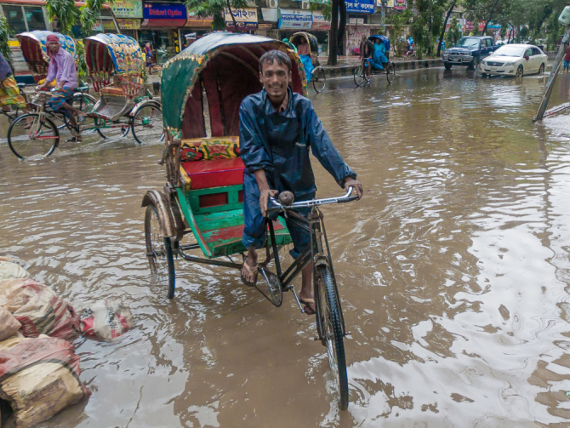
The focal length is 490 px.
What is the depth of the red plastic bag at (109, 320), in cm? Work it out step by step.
Edges: (79, 320), (132, 320)
Real size ≈ 34.8 cm
Apparent size = 132 − 79 = 53 px
Depth = focal length × real size / apparent size = 490 × 34.8 / 53 = 321.7 cm
